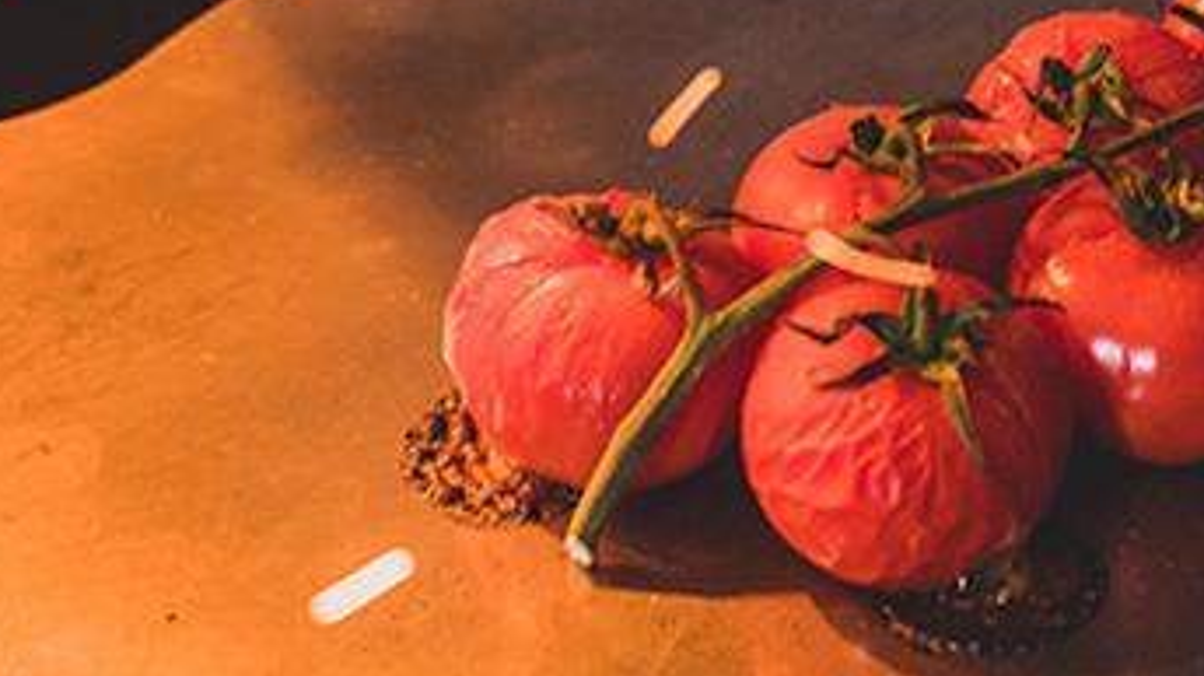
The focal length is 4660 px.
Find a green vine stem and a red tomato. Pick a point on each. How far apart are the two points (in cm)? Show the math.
Green vine stem: pixel (932, 211), depth: about 63.7 cm
Red tomato: pixel (904, 429), depth: about 61.9 cm
Gap in the image plane: about 2.9 cm
Depth gap = 63.7 - 61.9 = 1.8 cm
Total distance = sqrt(gap in the image plane^2 + depth gap^2) = sqrt(2.9^2 + 1.8^2) = 3.4 cm
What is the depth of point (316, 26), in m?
0.759
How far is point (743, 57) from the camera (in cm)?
75.7
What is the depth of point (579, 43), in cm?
76.0
